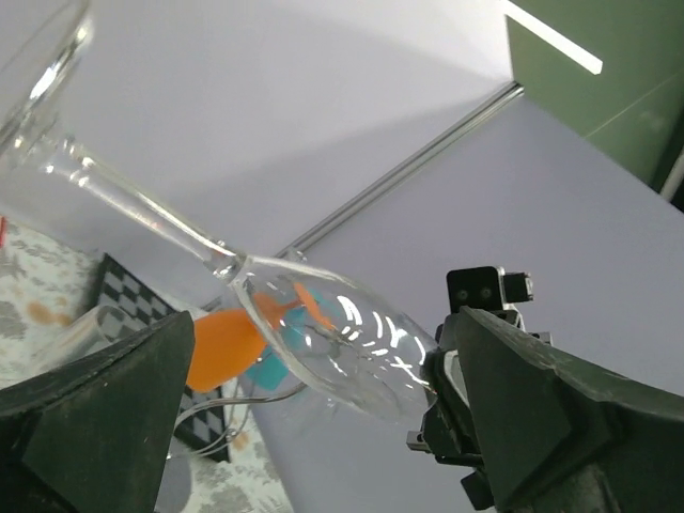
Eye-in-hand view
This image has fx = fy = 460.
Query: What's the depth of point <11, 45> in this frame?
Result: 0.558 metres
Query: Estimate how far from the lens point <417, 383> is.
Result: 0.224 metres
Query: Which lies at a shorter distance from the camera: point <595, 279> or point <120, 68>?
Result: Point <120, 68>
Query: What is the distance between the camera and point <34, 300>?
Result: 0.634 metres
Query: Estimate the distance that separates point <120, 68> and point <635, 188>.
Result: 0.949 metres
